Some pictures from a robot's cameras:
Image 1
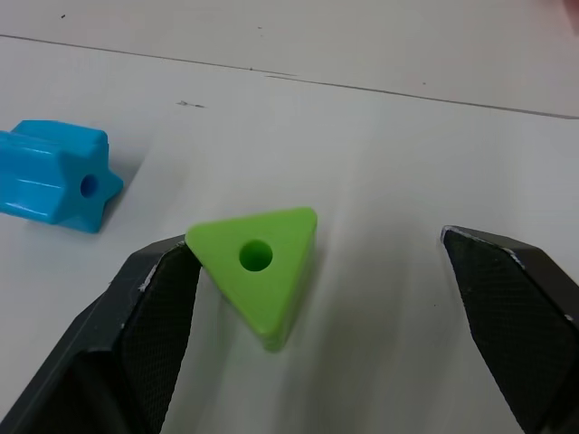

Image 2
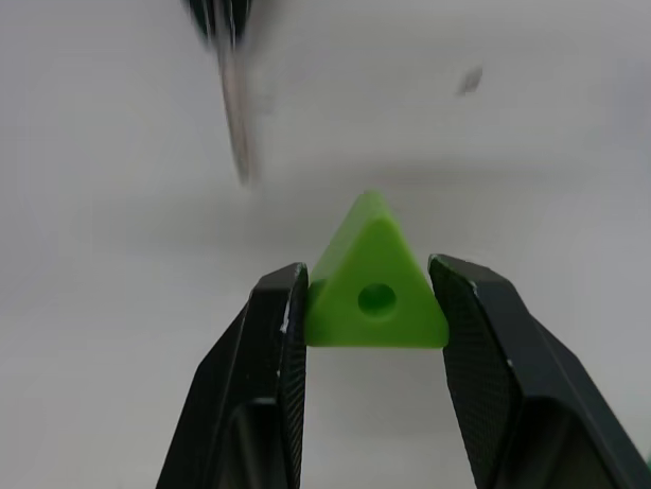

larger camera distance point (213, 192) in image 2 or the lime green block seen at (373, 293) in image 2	Point (213, 192) in image 2.
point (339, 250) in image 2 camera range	9 cm.
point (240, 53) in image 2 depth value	12 cm.
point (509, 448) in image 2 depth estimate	6 cm.
